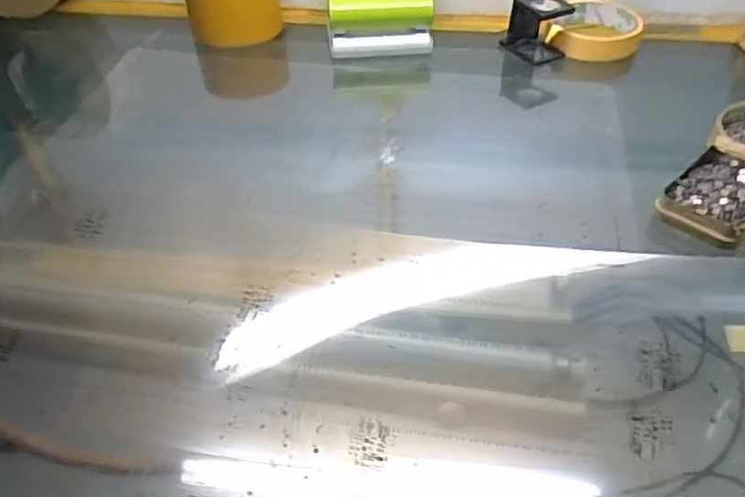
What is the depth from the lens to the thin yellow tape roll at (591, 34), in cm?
61.7
